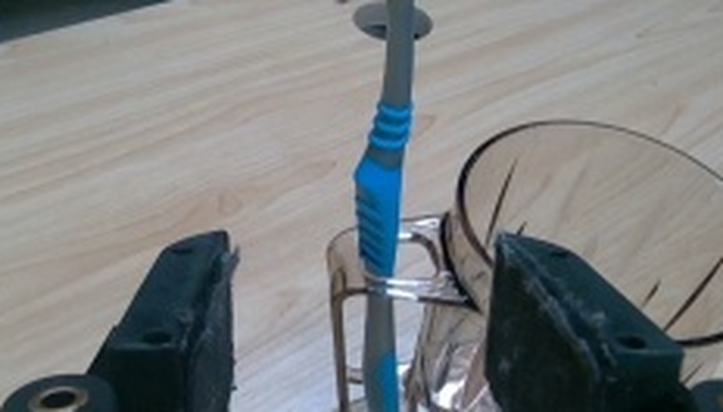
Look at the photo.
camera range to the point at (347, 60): 40 cm.
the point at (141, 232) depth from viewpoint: 28 cm.
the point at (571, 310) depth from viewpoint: 8 cm.
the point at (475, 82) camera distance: 39 cm.
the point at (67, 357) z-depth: 23 cm.
